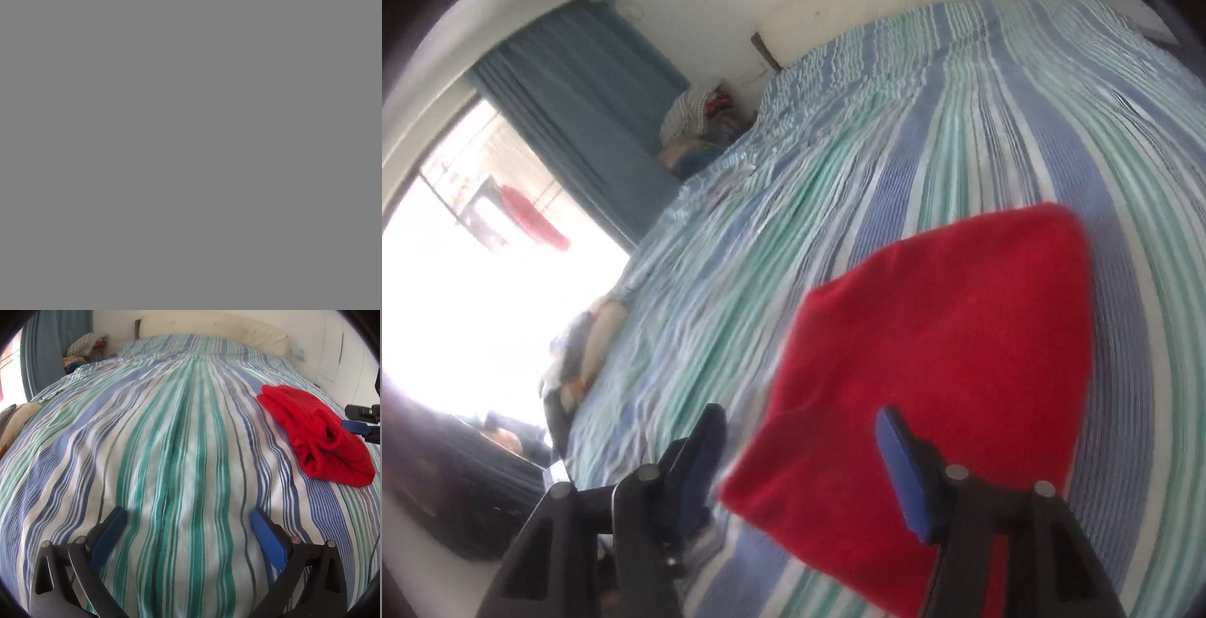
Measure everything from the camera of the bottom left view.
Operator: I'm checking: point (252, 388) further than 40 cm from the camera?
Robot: no
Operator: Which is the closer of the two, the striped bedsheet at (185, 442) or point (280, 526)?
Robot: point (280, 526)
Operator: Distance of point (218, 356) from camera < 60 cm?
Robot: no
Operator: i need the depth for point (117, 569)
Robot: 6.1 cm
